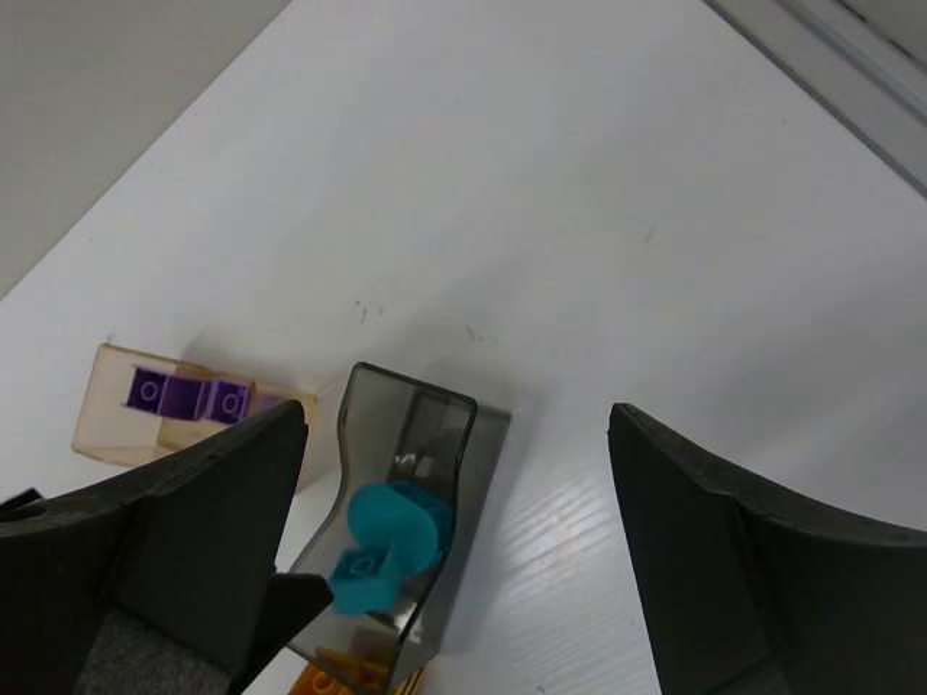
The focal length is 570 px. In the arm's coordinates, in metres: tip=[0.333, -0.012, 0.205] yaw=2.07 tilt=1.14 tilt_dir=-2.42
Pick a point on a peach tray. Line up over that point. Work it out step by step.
Peach tray: pixel (107, 435)
Going straight down, the gripper lands at: (614, 444)
Offset right in the picture ≈ -0.363 m
Offset up in the picture ≈ 0.009 m
Picture right, in the arm's axes = (cos(yaw), sin(yaw)) = (cos(2.07), sin(2.07)) = (-0.479, 0.878)
Picture up, in the arm's axes = (-sin(yaw), cos(yaw)) = (-0.878, -0.479)
Move = offset right · picture right + offset up · picture up = -0.363 · (-0.479, 0.878) + 0.009 · (-0.878, -0.479) = (0.166, -0.323) m
Target = tip + move = (0.333, -0.012) + (0.166, -0.323) = (0.499, -0.335) m
Distance to move = √(0.166² + (-0.323)²) = 0.363 m
Lined up to begin with (within 0.02 m)? 0.363 ≥ 0.02, so no
